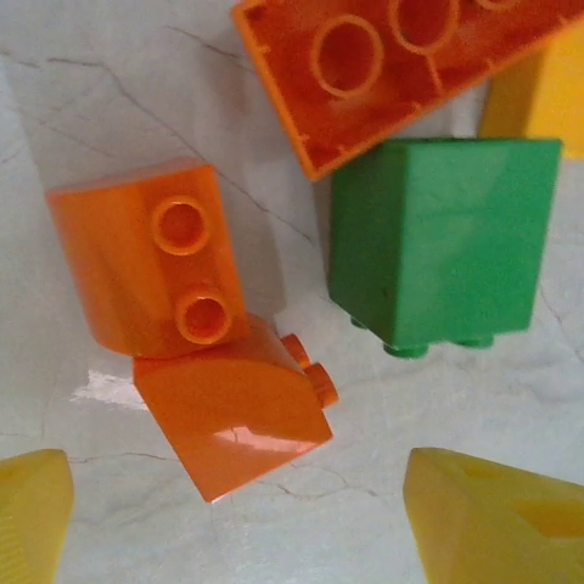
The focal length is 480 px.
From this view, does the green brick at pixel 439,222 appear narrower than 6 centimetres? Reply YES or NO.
YES
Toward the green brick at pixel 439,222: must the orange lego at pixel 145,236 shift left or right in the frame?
right
